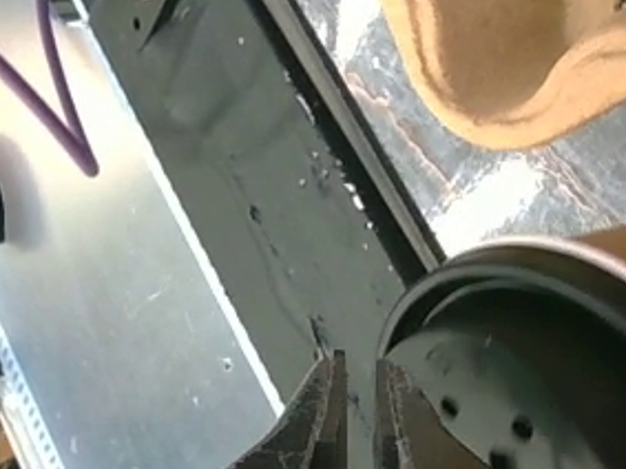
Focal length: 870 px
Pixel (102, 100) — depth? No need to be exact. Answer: Approximately 19 inches
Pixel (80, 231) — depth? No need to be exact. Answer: Approximately 22 inches
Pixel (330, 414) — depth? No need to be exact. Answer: Approximately 5 inches
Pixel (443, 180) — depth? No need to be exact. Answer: Approximately 12 inches
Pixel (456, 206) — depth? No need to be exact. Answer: Approximately 12 inches
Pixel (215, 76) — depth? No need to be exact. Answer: Approximately 15 inches
